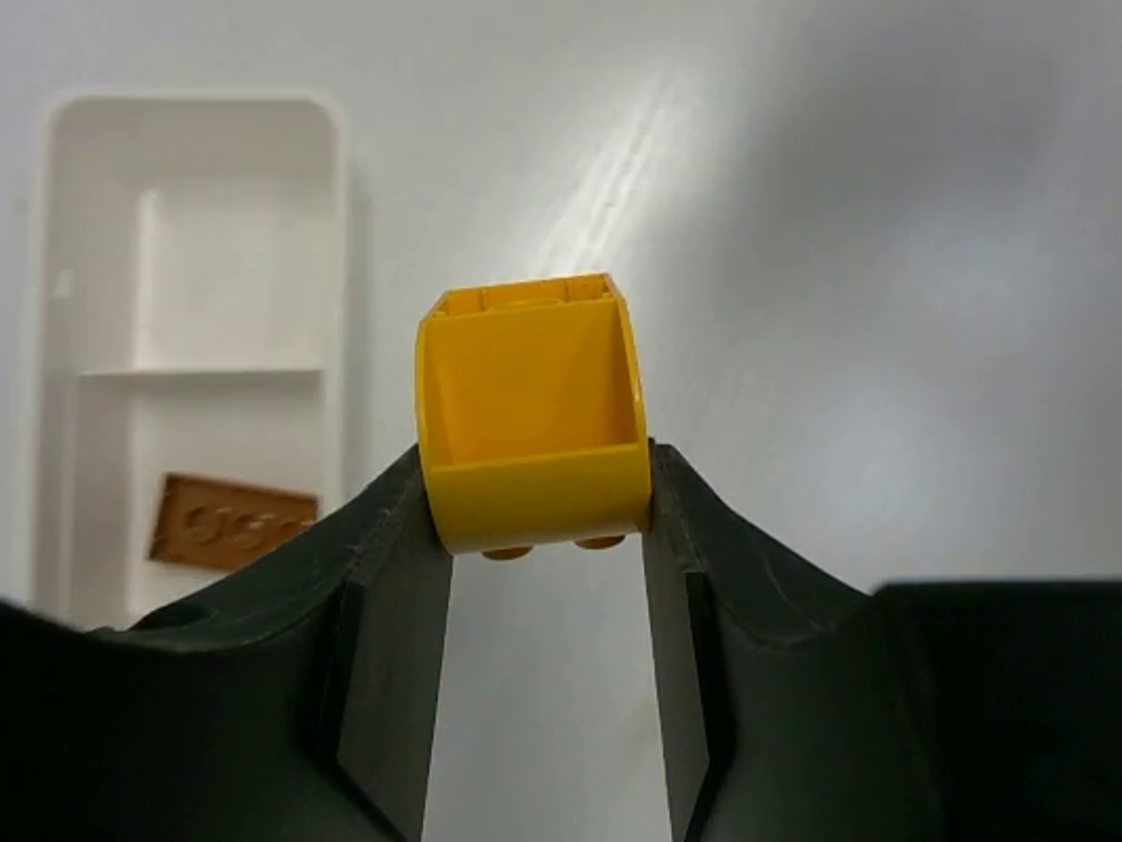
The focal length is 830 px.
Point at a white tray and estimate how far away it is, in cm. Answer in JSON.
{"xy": [188, 344], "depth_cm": 31.2}
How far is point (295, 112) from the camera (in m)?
0.280
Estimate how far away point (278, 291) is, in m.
0.317
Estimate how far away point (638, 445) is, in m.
0.122
